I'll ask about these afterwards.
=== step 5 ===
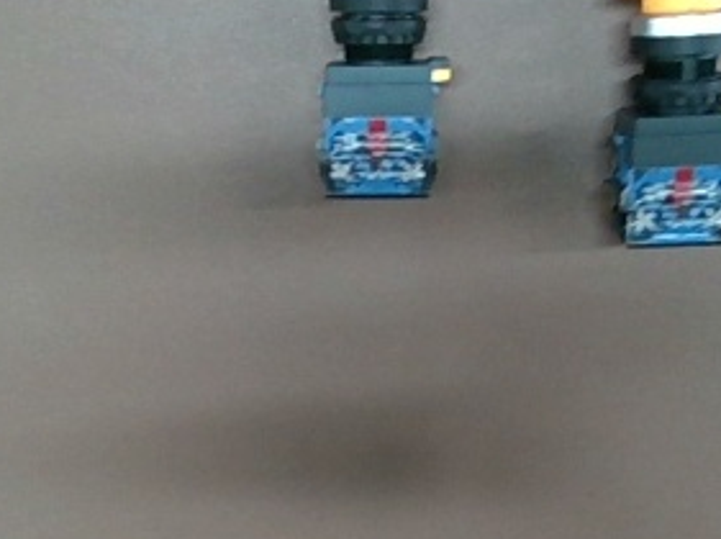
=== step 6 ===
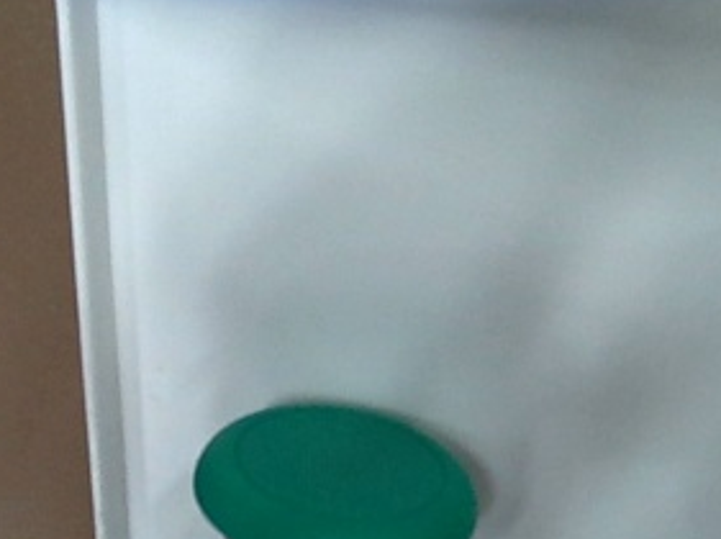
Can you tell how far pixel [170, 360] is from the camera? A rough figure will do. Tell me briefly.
Estimated at 22 centimeters.

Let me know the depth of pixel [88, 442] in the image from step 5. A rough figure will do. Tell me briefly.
I'd estimate 36 centimeters.

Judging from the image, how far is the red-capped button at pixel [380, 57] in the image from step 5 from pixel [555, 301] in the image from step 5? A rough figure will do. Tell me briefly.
About 10 centimeters.

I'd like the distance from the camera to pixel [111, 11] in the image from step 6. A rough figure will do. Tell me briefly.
Looks like 21 centimeters.

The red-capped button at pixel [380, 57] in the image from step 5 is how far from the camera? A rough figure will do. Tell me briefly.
Its depth is about 31 centimeters.

